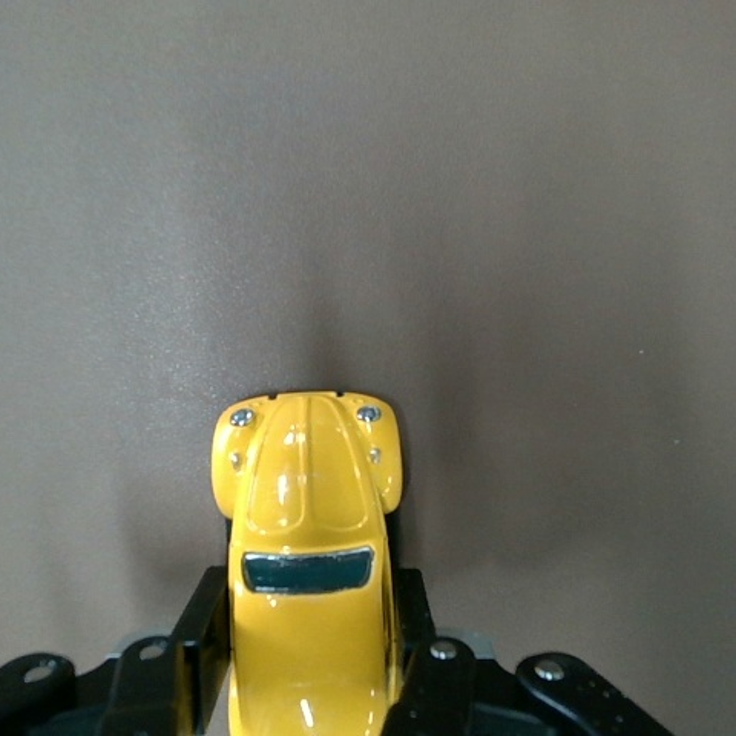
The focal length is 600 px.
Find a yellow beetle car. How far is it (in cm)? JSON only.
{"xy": [305, 463], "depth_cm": 13.5}
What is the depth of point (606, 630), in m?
0.167
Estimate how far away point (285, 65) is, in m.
0.155
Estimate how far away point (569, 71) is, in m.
0.157
